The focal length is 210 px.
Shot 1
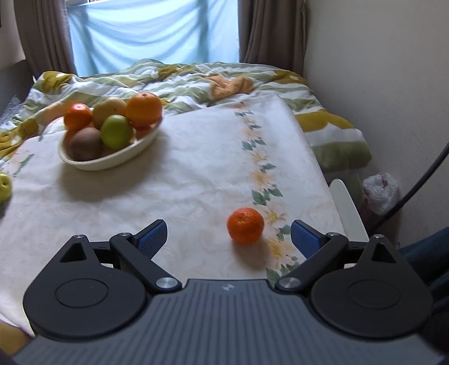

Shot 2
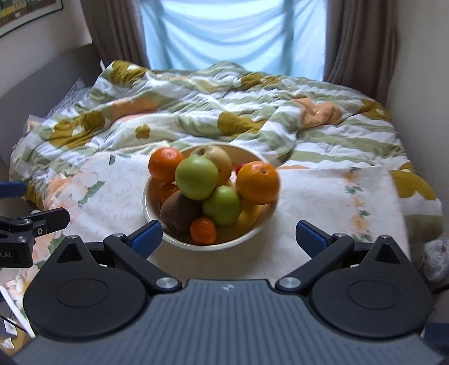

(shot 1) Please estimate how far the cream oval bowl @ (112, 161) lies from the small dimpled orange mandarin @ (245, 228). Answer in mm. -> 194
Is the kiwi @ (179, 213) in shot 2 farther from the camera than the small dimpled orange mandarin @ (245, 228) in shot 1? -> yes
